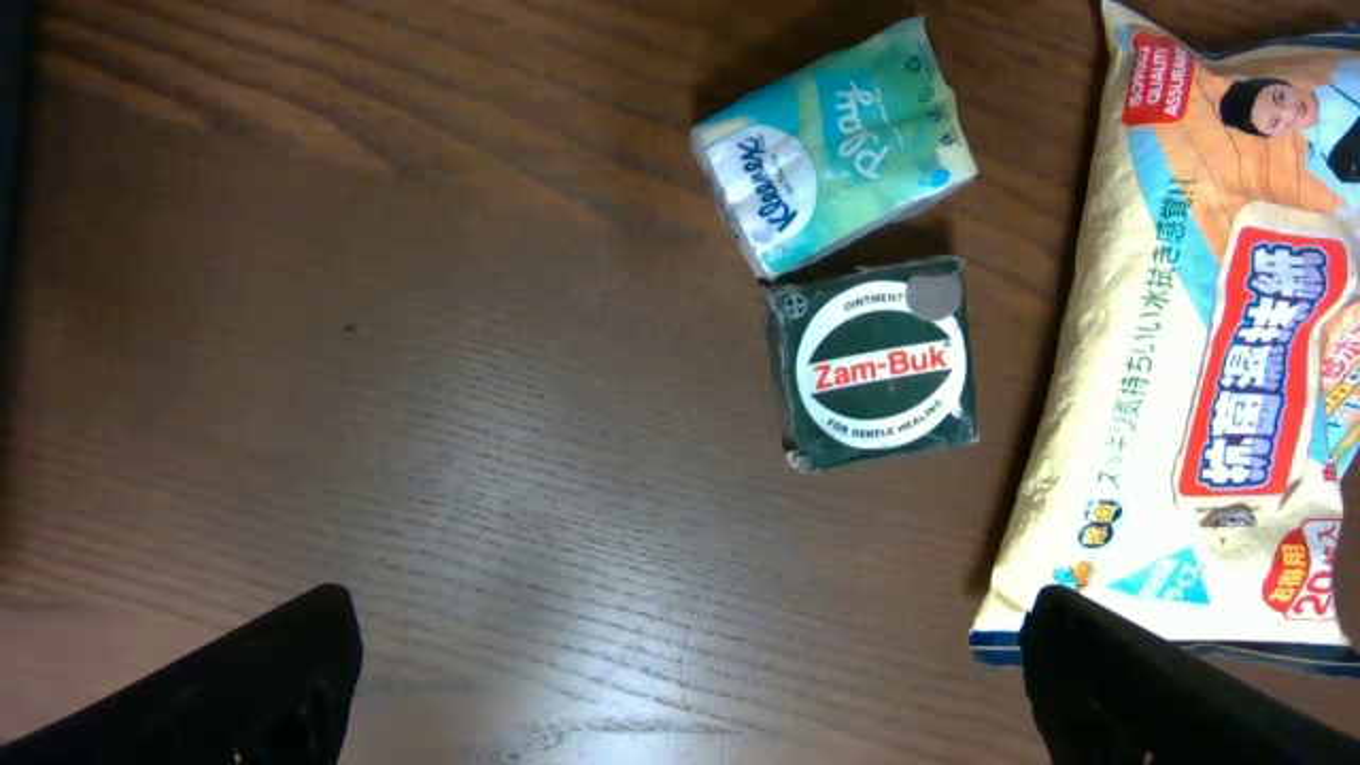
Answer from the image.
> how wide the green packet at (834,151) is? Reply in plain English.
It measures about 51 mm.
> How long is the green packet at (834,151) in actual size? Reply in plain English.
Roughly 76 mm.
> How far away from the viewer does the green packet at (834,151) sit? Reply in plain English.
Maybe 203 mm.
